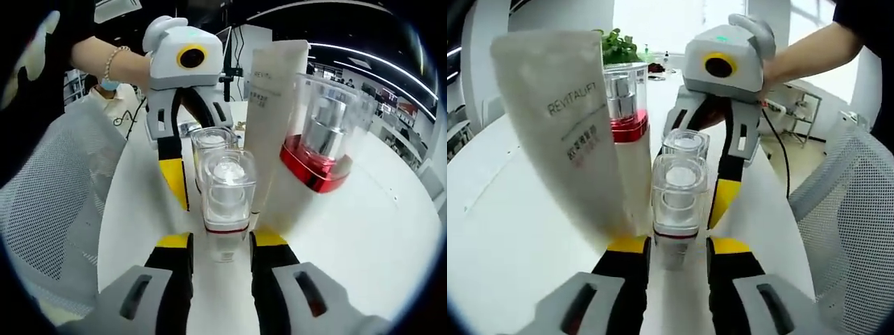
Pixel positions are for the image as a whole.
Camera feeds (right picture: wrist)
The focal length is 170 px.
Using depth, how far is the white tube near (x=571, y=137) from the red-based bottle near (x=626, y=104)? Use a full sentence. A string stretched from the white tube near (x=571, y=137) to the red-based bottle near (x=626, y=104) would measure 57 mm.
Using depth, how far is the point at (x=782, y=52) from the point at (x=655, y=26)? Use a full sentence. A string stretched from the point at (x=782, y=52) to the point at (x=655, y=26) would measure 2302 mm.
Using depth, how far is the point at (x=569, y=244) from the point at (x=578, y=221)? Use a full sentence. A string stretched from the point at (x=569, y=244) to the point at (x=578, y=221) would measure 135 mm.
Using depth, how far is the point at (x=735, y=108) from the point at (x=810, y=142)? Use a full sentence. A string stretched from the point at (x=735, y=108) to the point at (x=810, y=142) would measure 3171 mm.
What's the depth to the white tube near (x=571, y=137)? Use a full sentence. Along the camera's viewing axis, the white tube near (x=571, y=137) is 56 mm out.
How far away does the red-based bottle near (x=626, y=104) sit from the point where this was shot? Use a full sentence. From the lens, the red-based bottle near (x=626, y=104) is about 103 mm away.
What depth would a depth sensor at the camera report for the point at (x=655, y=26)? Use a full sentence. The point at (x=655, y=26) is at a depth of 1682 mm.
